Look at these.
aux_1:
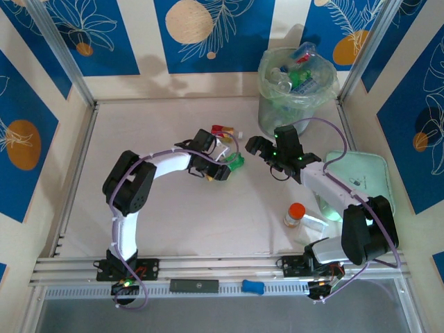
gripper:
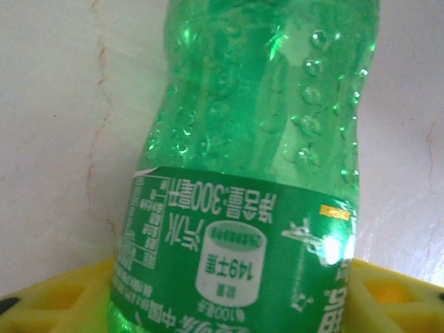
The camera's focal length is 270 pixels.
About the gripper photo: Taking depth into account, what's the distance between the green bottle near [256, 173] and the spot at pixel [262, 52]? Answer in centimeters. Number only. 3.1
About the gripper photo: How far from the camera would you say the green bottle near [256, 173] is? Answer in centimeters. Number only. 5.9
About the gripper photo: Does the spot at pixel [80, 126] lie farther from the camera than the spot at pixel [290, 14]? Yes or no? yes
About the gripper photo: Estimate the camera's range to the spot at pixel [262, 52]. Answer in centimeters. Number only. 6.7
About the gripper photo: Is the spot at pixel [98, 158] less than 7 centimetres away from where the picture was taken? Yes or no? no
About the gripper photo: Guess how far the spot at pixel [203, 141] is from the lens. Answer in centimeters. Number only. 6.2
